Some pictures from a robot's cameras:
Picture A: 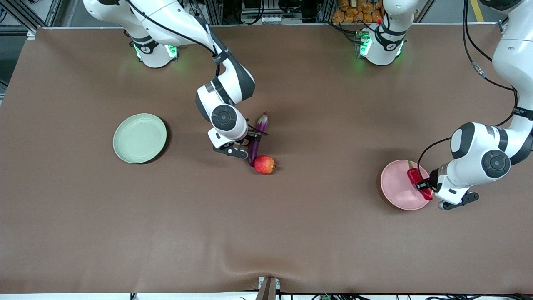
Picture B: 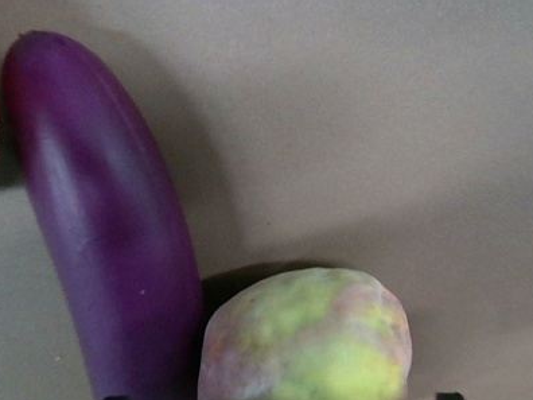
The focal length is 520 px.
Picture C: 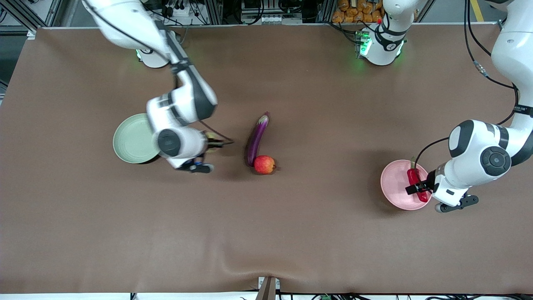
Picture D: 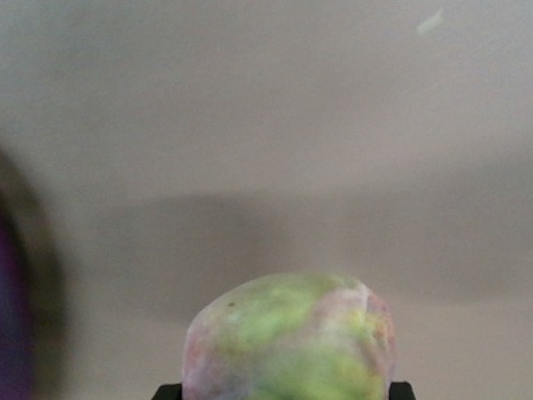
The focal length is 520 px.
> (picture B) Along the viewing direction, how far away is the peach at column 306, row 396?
around 5.4 in
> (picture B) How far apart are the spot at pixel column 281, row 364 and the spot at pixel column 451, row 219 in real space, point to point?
around 3.1 in
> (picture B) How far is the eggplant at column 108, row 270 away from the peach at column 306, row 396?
around 2.6 in
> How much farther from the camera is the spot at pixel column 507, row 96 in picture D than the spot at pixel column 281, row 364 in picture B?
2.9 in
